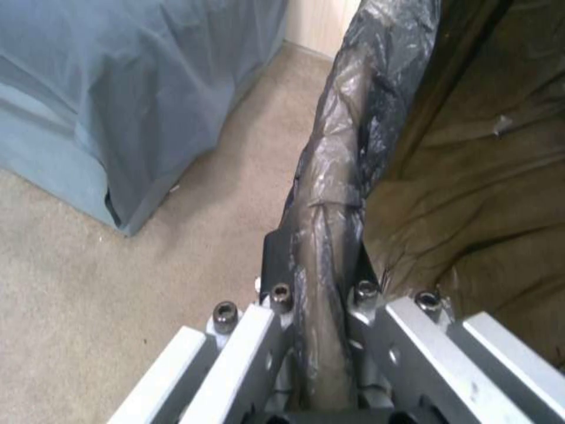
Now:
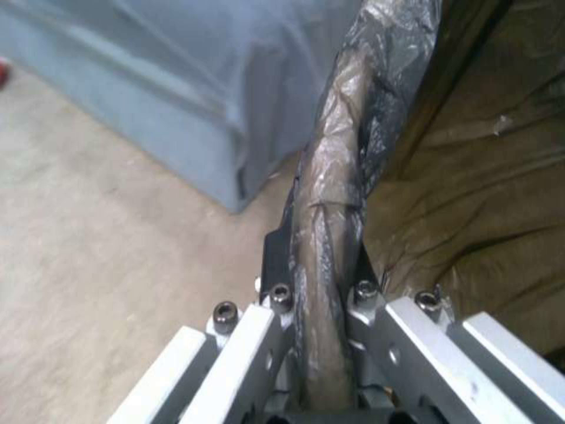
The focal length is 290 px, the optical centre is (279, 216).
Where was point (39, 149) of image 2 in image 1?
out of view
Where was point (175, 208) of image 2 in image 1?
[57, 238]
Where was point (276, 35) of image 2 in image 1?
[133, 44]
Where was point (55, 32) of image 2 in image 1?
out of view
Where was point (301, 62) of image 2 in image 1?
[173, 72]
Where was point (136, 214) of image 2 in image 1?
[4, 250]
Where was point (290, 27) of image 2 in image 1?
[153, 34]
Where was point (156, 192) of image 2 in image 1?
[34, 221]
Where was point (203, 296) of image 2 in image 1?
[86, 338]
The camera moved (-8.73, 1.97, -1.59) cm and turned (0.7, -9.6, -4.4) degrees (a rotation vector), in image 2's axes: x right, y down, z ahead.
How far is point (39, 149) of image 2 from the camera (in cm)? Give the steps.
Same point in image 1: out of view, so can't triangulate
Depth by eye ≈ 60.5 cm
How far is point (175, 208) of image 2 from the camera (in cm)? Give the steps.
Same point in image 1: (57, 238)
Lens distortion: small
Corrected for the turn = (57, 238) rotated by (-0.7, 9.6, 4.4) degrees = (125, 226)
Disparity in x = 125 − 175 = -50 px
Pixels from centre = 125 − 279 = -154 px
Depth = (focal length × move right − pixels from centre × move ahead) / disparity = (290 × (-8.73) − (-154) × (-1.59)) / (-50) = (-2531.7 − 244.86) / (-50) = -2776.56 / (-50) = 55.5 cm
